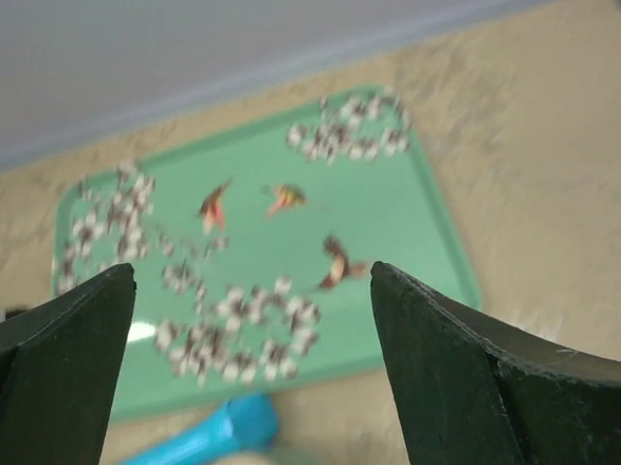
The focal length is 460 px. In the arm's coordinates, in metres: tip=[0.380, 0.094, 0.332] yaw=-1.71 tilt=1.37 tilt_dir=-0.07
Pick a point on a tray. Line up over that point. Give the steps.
Tray: pixel (251, 221)
Where the gripper would land: (366, 422)
Gap right in the picture ~ -0.098 m
Gap up in the picture ~ 0.209 m
Picture right, in the arm's axes = (cos(yaw), sin(yaw)) = (cos(-1.71), sin(-1.71)) = (-0.139, -0.990)
Picture up, in the arm's axes = (-sin(yaw), cos(yaw)) = (0.990, -0.139)
Move = gap right * picture right + gap up * picture up = -0.098 * (-0.139, -0.990) + 0.209 * (0.990, -0.139) = (0.221, 0.068) m
New position = tip + move = (0.380, 0.094) + (0.221, 0.068) = (0.601, 0.162) m
Distance to move = sqrt(0.221**2 + 0.068**2) = 0.231 m
Lined up before moving (within 0.02 m)? 0.231 >= 0.02, so no
